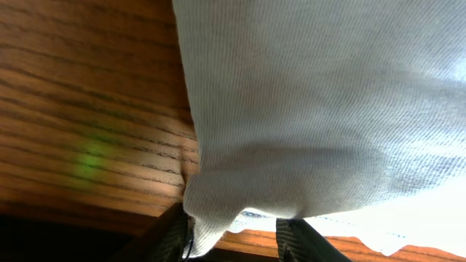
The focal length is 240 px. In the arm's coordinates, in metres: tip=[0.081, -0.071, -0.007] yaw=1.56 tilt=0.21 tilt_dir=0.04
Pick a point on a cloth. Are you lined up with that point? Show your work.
Cloth: at (325, 78)
Where the gripper would land: (231, 200)
Offset right in the picture ≈ 0.026 m
Offset up in the picture ≈ 0.056 m
Picture right, in the arm's axes = (cos(yaw), sin(yaw)) = (cos(1.56), sin(1.56)) = (0.011, 1.000)
Picture up, in the arm's axes = (-sin(yaw), cos(yaw)) = (-1.000, 0.011)
Move = offset right × picture right + offset up × picture up = 0.026 × (0.011, 1.000) + 0.056 × (-1.000, 0.011) = (-0.056, 0.027) m
New position = tip + move = (0.081, -0.071) + (-0.056, 0.027) = (0.025, -0.044) m
Distance to move = √((-0.056)² + 0.027²) = 0.062 m
Lined up (within 0.02 m)? 0.062 ≥ 0.02, so no
